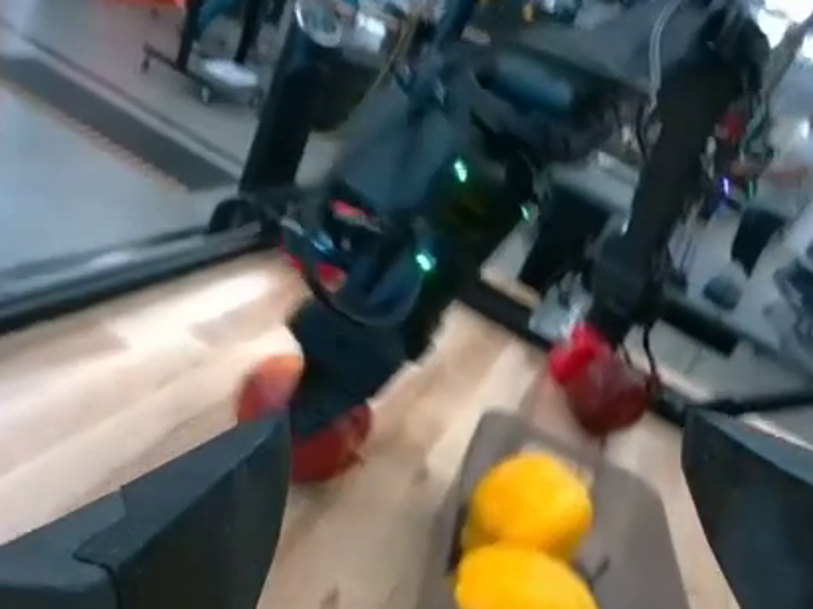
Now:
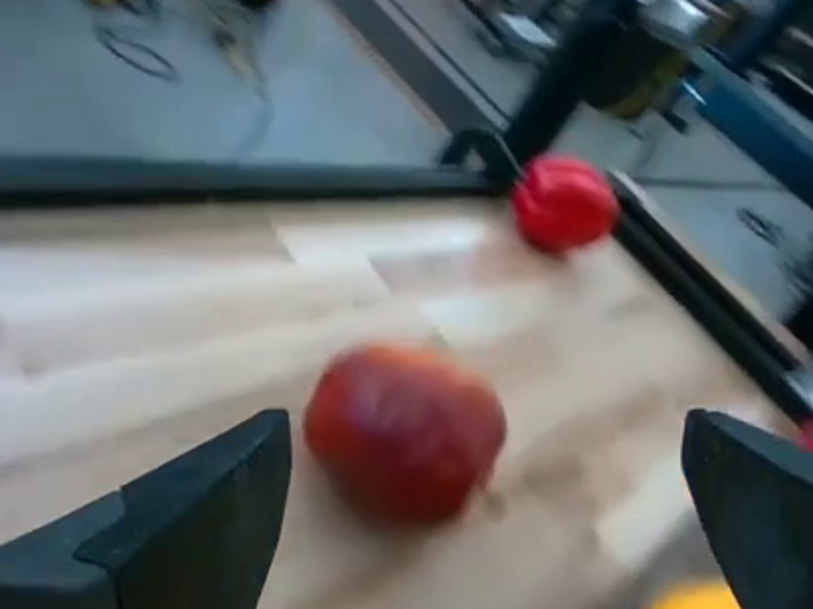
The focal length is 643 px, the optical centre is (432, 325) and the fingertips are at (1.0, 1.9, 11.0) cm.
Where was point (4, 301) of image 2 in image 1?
out of view
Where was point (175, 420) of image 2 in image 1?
[93, 490]
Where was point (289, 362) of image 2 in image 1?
[165, 421]
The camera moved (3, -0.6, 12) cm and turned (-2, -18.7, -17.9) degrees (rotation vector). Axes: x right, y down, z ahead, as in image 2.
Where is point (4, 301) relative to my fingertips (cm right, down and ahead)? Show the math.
Same point in image 1: out of view, so can't triangulate
Depth: about 28.1 cm
Right of the camera: about -18.9 cm
Down from the camera: about -1.0 cm
From the fingertips = (right, down, depth) - fingertips = (-18.9, -1.0, 28.1) - (1.0, 1.9, 11.0) = (-19.9, -2.9, 17.1) cm
Between the fingers? no
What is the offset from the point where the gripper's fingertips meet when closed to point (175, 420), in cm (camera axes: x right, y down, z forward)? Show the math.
Same point in image 1: (93, 490)
Lens distortion: small
With the camera's turn undone = (93, 490) rotated by (2, 18.7, 17.9) degrees = (302, 381)
Disparity in x = 302 - 175 = 127 px
Pixels from centre = 302 - 432 = -130 px
Depth = (focal length * move right - pixels from centre * move ahead) / disparity = (643 * 3 - (-130) * 12) / 127 = (1929 - (-1560)) / 127 = 3489 / 127 = 27.5 cm
Right of the camera = (x - centre x) * depth / focal length = (175 - 432) * 27.5 / 643 = -11.0 cm
Down from the camera = (y - centre y) * depth / focal length = (420 - 325) * 27.5 / 643 = 4.1 cm
From the fingertips = (right, down, depth) - fingertips = (-11.0, 4.1, 27.5) - (1.0, 1.9, 11.0) = (-12.0, 2.2, 16.5) cm
Between the fingers? no
